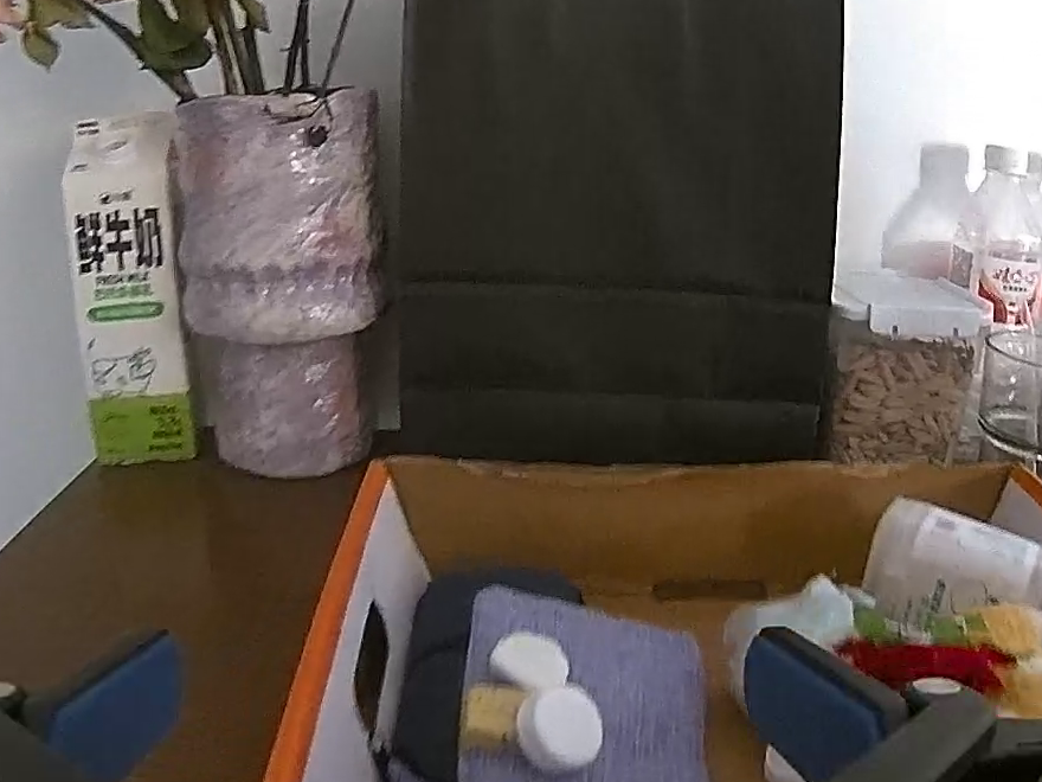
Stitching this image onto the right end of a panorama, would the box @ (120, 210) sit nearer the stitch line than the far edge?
yes
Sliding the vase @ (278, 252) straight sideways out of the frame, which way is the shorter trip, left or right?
left
